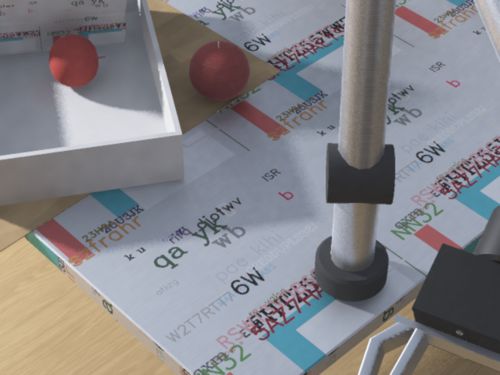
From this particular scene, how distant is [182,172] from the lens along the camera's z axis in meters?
1.471

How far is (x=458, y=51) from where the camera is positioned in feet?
5.496

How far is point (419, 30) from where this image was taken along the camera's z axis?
171.3 cm

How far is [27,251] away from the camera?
2.272 m

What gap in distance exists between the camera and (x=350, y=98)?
1.179 m

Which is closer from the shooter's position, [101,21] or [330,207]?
[330,207]

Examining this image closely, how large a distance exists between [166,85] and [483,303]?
785 mm

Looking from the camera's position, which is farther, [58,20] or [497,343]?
[58,20]

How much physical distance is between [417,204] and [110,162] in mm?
384

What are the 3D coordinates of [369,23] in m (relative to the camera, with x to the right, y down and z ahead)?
(0.115, -0.159, 1.127)

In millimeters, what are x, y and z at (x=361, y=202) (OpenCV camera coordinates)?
(119, 16, 1241)

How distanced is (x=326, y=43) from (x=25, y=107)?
1.452ft

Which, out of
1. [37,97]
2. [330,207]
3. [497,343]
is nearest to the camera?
[497,343]

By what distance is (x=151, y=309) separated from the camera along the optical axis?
1.325 meters

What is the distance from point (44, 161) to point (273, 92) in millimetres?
357

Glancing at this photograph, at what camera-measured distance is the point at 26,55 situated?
1660 millimetres

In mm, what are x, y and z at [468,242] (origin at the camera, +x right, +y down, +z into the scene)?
(263, 66, 1402)

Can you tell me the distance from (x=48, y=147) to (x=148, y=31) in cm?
22.1

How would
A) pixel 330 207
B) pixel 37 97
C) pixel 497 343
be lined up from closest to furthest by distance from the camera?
pixel 497 343
pixel 330 207
pixel 37 97

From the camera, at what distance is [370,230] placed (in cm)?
128.2

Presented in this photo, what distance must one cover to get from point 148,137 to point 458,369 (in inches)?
35.27

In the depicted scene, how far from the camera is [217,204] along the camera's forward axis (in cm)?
144.8

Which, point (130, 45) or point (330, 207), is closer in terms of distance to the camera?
point (330, 207)
